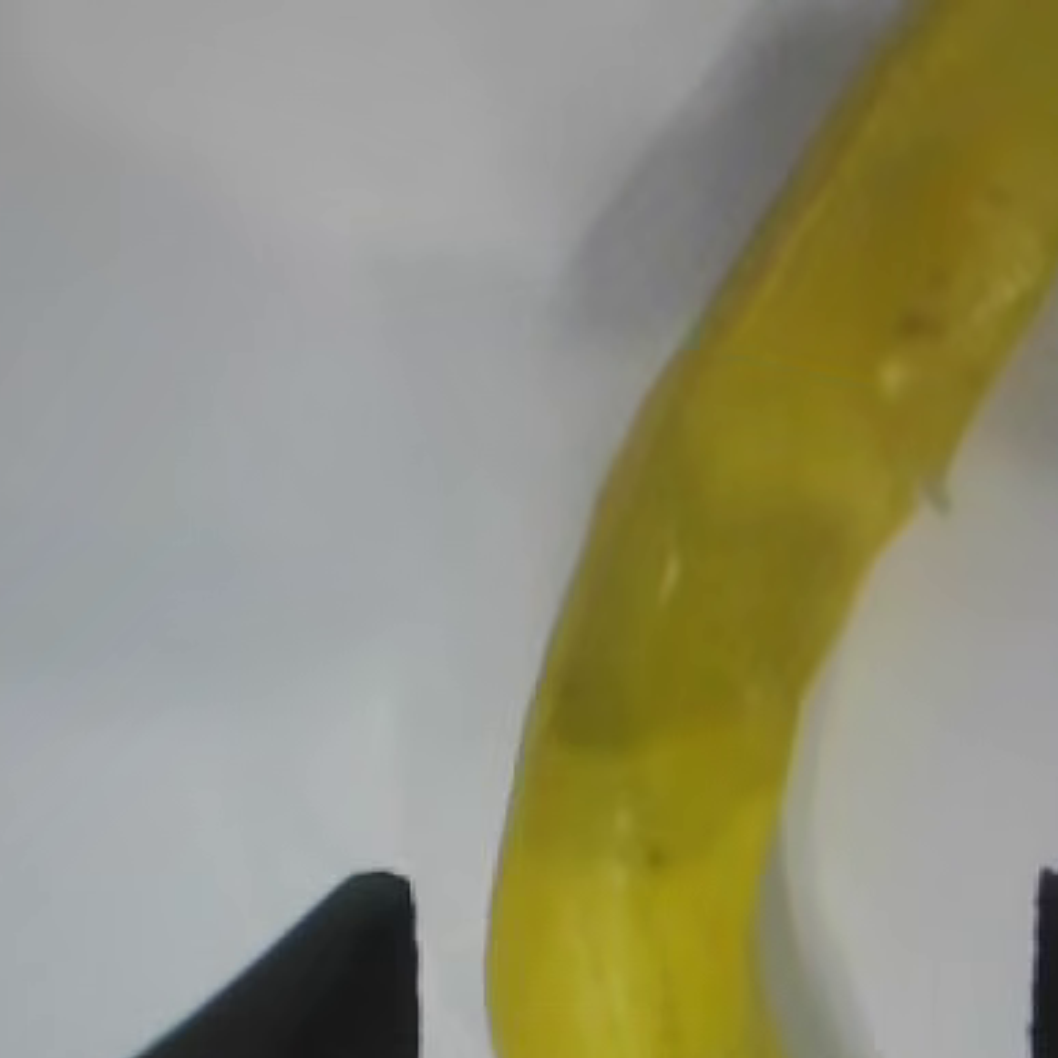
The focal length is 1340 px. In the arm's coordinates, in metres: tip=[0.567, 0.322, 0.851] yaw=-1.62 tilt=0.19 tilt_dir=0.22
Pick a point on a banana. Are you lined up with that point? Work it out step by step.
Banana: at (818, 403)
Spot straight below the gripper: (738, 818)
Error right in the image ≈ 0.009 m
Error up in the image ≈ 0.048 m
Image right, in the arm's axes = (cos(yaw), sin(yaw)) = (cos(-1.62), sin(-1.62)) = (-0.049, -0.999)
Image up, in the arm's axes = (-sin(yaw), cos(yaw)) = (0.999, -0.049)
Move = error right * image right + error up * image up = 0.009 * (-0.049, -0.999) + 0.048 * (0.999, -0.049) = (0.048, -0.011) m
Goal = tip + move = (0.567, 0.322) + (0.048, -0.011) = (0.615, 0.311) m
Length of the move = sqrt(0.048^2 + (-0.011)^2) = 0.049 m
Lined up (within 0.02 m)? 0.049 >= 0.02, so no
